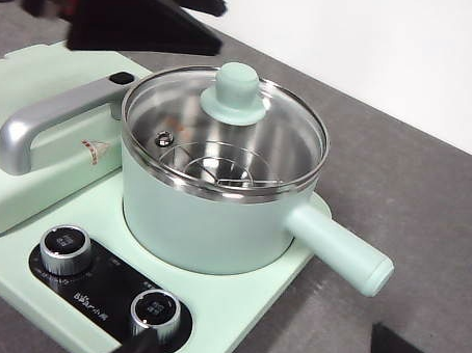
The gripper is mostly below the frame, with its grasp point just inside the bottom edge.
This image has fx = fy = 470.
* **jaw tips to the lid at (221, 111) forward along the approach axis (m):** 0.24
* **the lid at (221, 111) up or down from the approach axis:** up
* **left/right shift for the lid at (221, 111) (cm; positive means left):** 3
